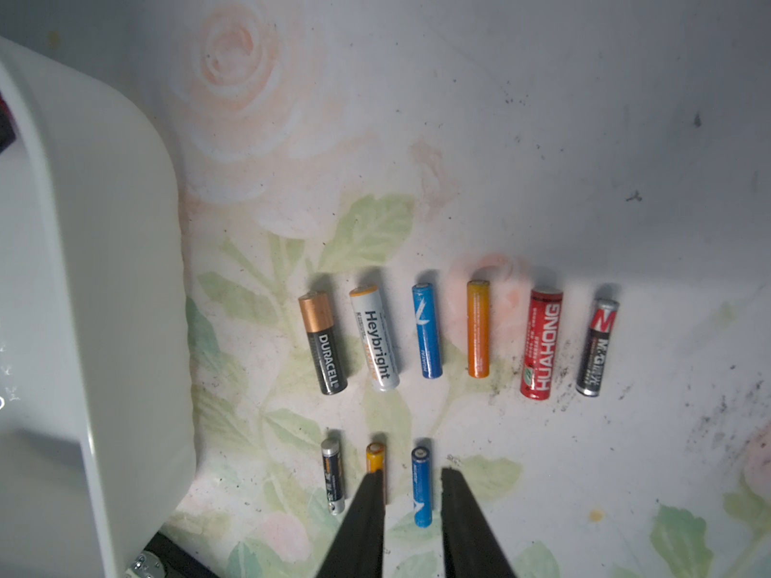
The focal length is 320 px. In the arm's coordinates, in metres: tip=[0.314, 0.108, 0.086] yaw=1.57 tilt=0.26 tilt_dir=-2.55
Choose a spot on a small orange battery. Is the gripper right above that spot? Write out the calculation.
Small orange battery: at (478, 287)
Where the gripper would land: (424, 372)
Gap right in the picture ~ 0.024 m
Gap up in the picture ~ 0.041 m
Picture right, in the arm's axes = (cos(yaw), sin(yaw)) = (cos(1.57), sin(1.57)) = (0.001, 1.000)
Picture up, in the arm's axes = (-sin(yaw), cos(yaw)) = (-1.000, 0.001)
Move = gap right * picture right + gap up * picture up = 0.024 * (0.001, 1.000) + 0.041 * (-1.000, 0.001) = (-0.041, 0.024) m
Goal = tip + move = (0.314, 0.108) + (-0.041, 0.024) = (0.273, 0.132) m
Length of the move = sqrt((-0.041)**2 + 0.024**2) = 0.048 m
Lined up (within 0.02 m)? 0.048 >= 0.02, so no
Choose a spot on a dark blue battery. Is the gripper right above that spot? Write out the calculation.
Dark blue battery: at (423, 295)
Where the gripper would land: (424, 372)
Gap right in the picture ~ 0.000 m
Gap up in the picture ~ 0.036 m
Picture right, in the arm's axes = (cos(yaw), sin(yaw)) = (cos(1.57), sin(1.57)) = (0.001, 1.000)
Picture up, in the arm's axes = (-sin(yaw), cos(yaw)) = (-1.000, 0.001)
Move = gap right * picture right + gap up * picture up = 0.000 * (0.001, 1.000) + 0.036 * (-1.000, 0.001) = (-0.036, 0.000) m
Goal = tip + move = (0.314, 0.108) + (-0.036, 0.000) = (0.278, 0.108) m
Length of the move = sqrt((-0.036)**2 + 0.000**2) = 0.036 m
Lined up (within 0.02 m)? 0.036 >= 0.02, so no
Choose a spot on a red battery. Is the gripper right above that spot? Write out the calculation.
Red battery: at (546, 302)
Where the gripper would land: (424, 372)
Gap right in the picture ~ 0.052 m
Gap up in the picture ~ 0.037 m
Picture right, in the arm's axes = (cos(yaw), sin(yaw)) = (cos(1.57), sin(1.57)) = (0.001, 1.000)
Picture up, in the arm's axes = (-sin(yaw), cos(yaw)) = (-1.000, 0.001)
Move = gap right * picture right + gap up * picture up = 0.052 * (0.001, 1.000) + 0.037 * (-1.000, 0.001) = (-0.037, 0.052) m
Goal = tip + move = (0.314, 0.108) + (-0.037, 0.052) = (0.277, 0.160) m
Length of the move = sqrt((-0.037)**2 + 0.052**2) = 0.064 m
Lined up (within 0.02 m)? 0.064 >= 0.02, so no
